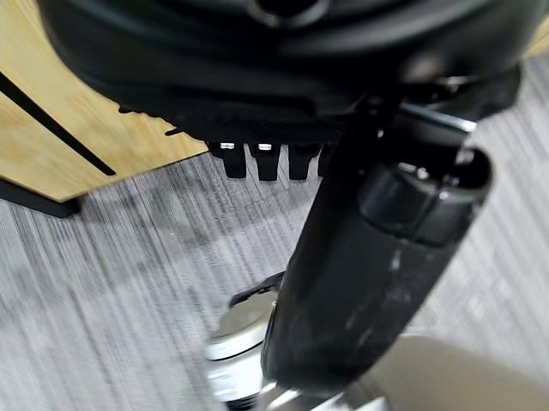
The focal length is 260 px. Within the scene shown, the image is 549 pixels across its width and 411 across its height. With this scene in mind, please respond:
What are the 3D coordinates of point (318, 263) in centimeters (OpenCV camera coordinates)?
(0.8, 1.2, 6.6)

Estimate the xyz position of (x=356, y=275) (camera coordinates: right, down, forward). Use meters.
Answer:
(0.017, 0.014, 0.063)

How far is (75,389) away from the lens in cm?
55.9

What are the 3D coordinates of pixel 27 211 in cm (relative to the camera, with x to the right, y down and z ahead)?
(-61.4, -1.3, 60.8)

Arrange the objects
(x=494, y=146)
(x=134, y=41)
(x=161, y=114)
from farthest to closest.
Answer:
(x=494, y=146) → (x=161, y=114) → (x=134, y=41)

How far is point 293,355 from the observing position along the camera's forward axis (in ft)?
0.27

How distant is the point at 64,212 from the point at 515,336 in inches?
46.72

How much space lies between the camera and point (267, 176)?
16.5 centimetres

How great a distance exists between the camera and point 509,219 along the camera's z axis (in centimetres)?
79.8

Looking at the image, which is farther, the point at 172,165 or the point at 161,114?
the point at 172,165

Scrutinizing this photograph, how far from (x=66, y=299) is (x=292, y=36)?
30.30 inches

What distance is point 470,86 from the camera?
50 mm

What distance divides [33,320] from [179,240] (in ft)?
1.15

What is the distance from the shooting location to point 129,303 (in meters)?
0.60

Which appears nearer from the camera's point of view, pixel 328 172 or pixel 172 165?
pixel 328 172

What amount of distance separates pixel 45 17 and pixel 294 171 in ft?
0.39

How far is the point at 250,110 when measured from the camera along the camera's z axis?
0.06 metres

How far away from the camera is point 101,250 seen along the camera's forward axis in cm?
61.4

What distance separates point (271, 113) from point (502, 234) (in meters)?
0.97

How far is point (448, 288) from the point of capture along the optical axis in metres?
0.71

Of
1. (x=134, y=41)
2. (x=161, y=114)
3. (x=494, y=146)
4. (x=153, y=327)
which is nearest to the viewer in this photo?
(x=134, y=41)
